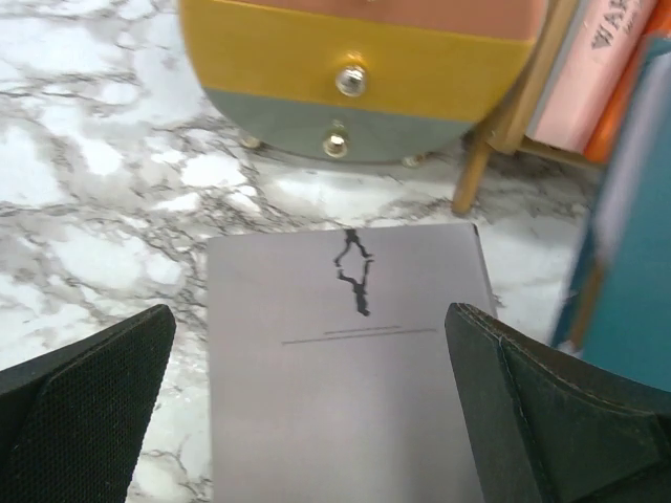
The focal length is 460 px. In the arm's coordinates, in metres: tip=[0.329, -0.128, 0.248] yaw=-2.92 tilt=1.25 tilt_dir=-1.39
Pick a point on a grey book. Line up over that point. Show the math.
Grey book: at (338, 413)
Going straight down, the gripper lands at: (292, 364)
Gap right in the image ≈ 0.026 m
Gap up in the image ≈ -0.026 m
Image right, in the arm's axes = (cos(yaw), sin(yaw)) = (cos(-2.92), sin(-2.92)) = (-0.976, -0.220)
Image up, in the arm's axes = (-sin(yaw), cos(yaw)) = (0.220, -0.976)
Move = gap right × image right + gap up × image up = 0.026 × (-0.976, -0.220) + (-0.026) × (0.220, -0.976) = (-0.031, 0.020) m
Goal = tip + move = (0.329, -0.128) + (-0.031, 0.020) = (0.298, -0.108) m
Distance to move = √((-0.031)² + 0.020²) = 0.037 m
Lined up already (within 0.02 m)? 0.037 ≥ 0.02, so no
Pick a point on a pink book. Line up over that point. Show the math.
Pink book: at (603, 60)
Going straight down, the gripper lands at: (292, 364)
Gap right in the image ≈ 0.183 m
Gap up in the image ≈ 0.177 m
Image right, in the arm's axes = (cos(yaw), sin(yaw)) = (cos(-2.92), sin(-2.92)) = (-0.976, -0.220)
Image up, in the arm's axes = (-sin(yaw), cos(yaw)) = (0.220, -0.976)
Move = gap right × image right + gap up × image up = 0.183 × (-0.976, -0.220) + 0.177 × (0.220, -0.976) = (-0.140, -0.213) m
Goal = tip + move = (0.329, -0.128) + (-0.140, -0.213) = (0.189, -0.341) m
Distance to move = √((-0.140)² + (-0.213)²) = 0.255 m
Lined up already (within 0.02 m)? 0.255 ≥ 0.02, so no
